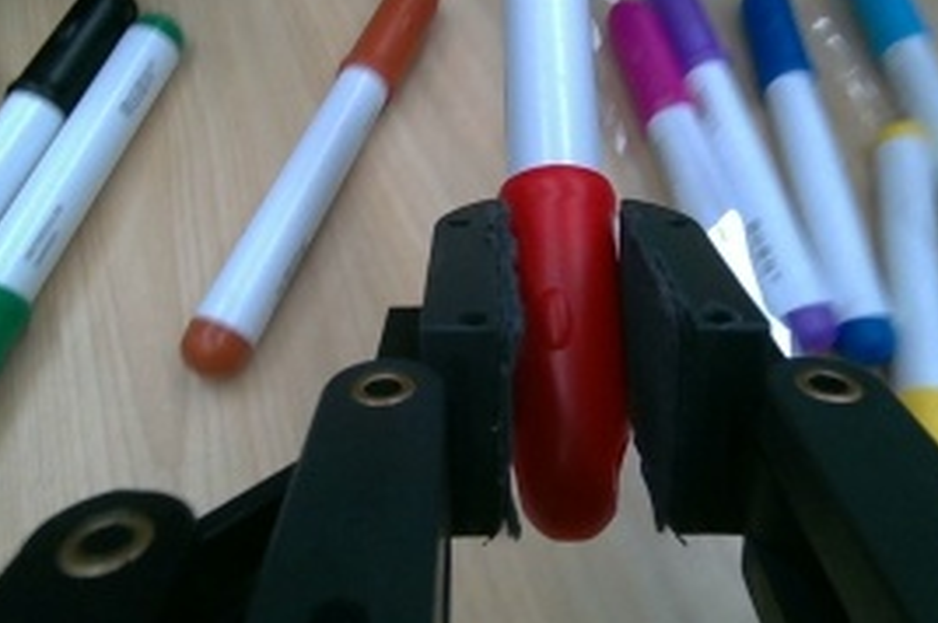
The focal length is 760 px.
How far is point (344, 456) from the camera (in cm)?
6.2
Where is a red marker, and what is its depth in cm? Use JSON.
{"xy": [554, 194], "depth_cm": 11.1}
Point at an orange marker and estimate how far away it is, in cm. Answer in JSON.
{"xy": [236, 313], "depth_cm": 16.9}
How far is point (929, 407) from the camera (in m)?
0.180
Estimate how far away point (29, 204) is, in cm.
17.4
